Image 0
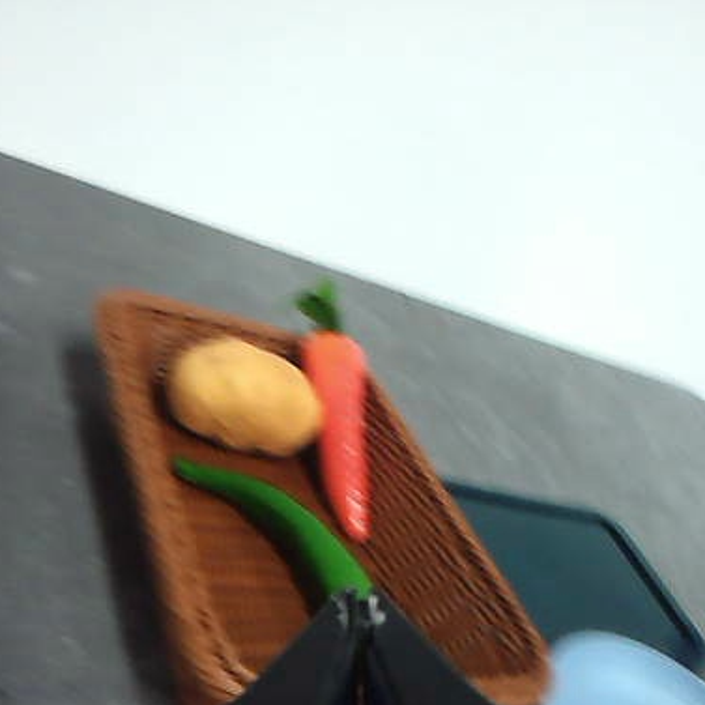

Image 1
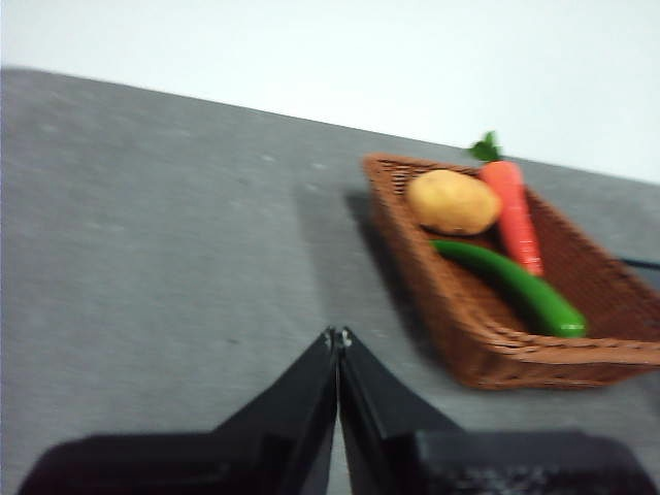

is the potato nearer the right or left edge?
right
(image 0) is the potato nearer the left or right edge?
left
